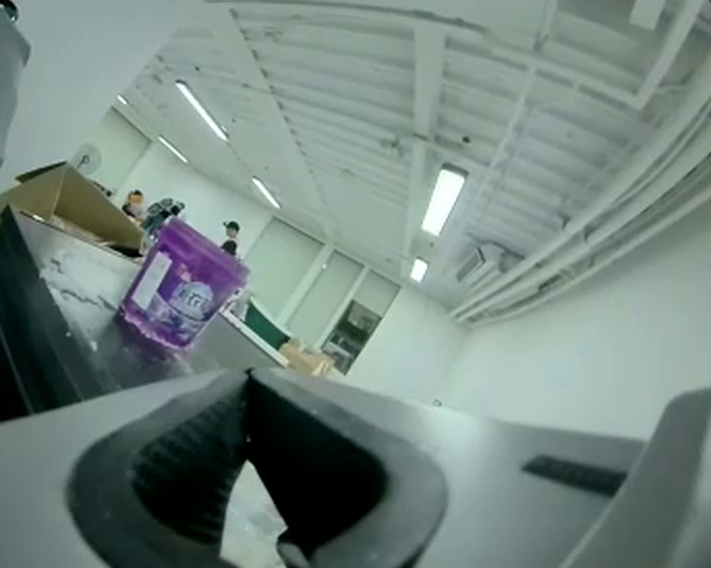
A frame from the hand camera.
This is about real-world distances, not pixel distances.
distance from the spot at pixel (280,110) to the spot at pixel (500,204): 2.33 meters
pixel of the white ceiling: (347,86)
greater camera distance (the spot at pixel (90,291), the spot at pixel (336,282)): The spot at pixel (336,282)
